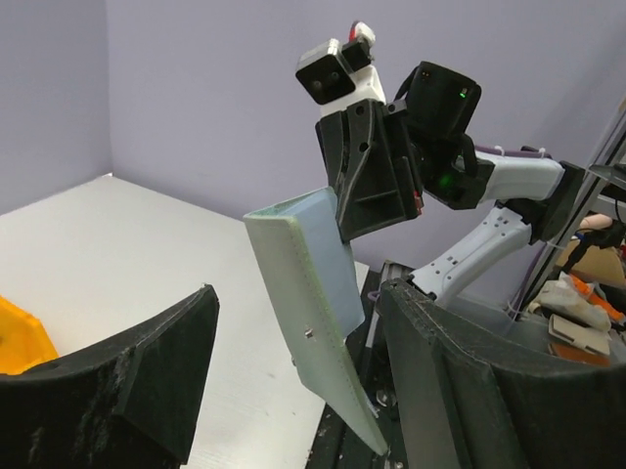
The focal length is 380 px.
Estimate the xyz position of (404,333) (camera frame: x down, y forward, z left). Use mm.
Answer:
(28, 113, -26)

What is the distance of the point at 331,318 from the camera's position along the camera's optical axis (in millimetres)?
196

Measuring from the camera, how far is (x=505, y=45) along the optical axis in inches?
25.63

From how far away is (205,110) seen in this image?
0.857 m

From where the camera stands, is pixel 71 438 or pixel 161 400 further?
pixel 161 400

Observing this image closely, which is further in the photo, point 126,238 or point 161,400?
point 126,238

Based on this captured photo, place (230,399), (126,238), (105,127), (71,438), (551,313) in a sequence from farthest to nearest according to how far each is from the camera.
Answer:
1. (105,127)
2. (551,313)
3. (126,238)
4. (230,399)
5. (71,438)

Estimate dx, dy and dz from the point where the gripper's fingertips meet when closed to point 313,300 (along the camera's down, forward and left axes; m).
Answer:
(0.012, 0.045, -0.005)

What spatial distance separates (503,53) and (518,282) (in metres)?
0.461

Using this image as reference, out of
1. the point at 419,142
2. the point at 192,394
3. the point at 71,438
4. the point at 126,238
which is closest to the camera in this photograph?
the point at 71,438

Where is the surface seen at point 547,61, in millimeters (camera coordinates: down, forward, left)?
(-304, 645, -395)

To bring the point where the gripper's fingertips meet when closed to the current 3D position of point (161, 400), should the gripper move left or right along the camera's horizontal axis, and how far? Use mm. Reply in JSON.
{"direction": "left", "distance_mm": 32}

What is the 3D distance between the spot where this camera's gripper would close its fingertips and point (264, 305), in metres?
0.552

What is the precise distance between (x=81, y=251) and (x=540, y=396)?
79.3cm

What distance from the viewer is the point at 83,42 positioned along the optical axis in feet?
2.584

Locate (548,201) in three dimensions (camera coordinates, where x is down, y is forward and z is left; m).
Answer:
(-0.054, 0.545, -0.334)

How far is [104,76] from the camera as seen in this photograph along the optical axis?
87.1 centimetres

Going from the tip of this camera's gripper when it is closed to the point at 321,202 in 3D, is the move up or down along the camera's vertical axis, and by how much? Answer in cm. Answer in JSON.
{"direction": "up", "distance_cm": 4.1}

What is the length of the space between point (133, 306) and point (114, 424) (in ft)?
1.961

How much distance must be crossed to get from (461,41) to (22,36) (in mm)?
773

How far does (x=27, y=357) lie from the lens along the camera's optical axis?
467 mm

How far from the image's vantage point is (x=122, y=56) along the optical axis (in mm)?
855

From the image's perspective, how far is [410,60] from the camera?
27.63 inches

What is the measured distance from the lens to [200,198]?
96.3 cm

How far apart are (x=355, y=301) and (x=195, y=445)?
1.063 feet

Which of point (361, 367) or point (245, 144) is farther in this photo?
point (245, 144)

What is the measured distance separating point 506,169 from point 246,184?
0.599 meters
